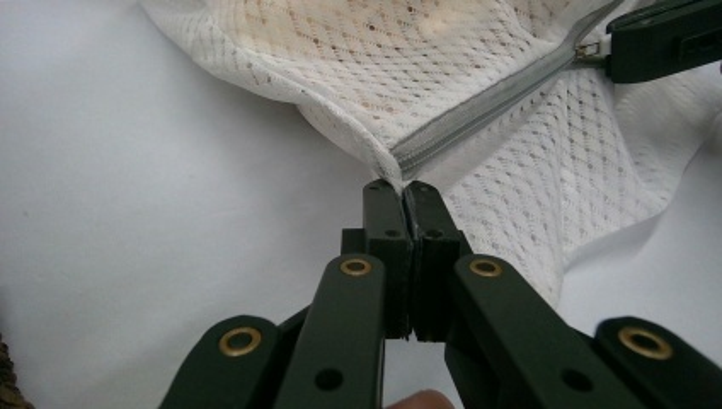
Depth-wise, of the surface at 639,210 and the surface at 683,118, the nearer is the surface at 639,210.
distance from the surface at 302,171 to the surface at 200,195 is roughly 1.6 inches
The distance between the lens and the surface at 200,195 is 5.6 inches.
Straight-line distance, the surface at 191,222 to the surface at 639,210: 7.2 inches.
The surface at 302,171 has a depth from the camera of 6.1 inches.
In this photo, of the surface at 106,363 and the surface at 537,201, the one closer to the camera is the surface at 106,363.
The depth at the surface at 191,222 is 5.3 inches.
Going straight from the surface at 106,363 to the surface at 537,201 covers 5.9 inches.
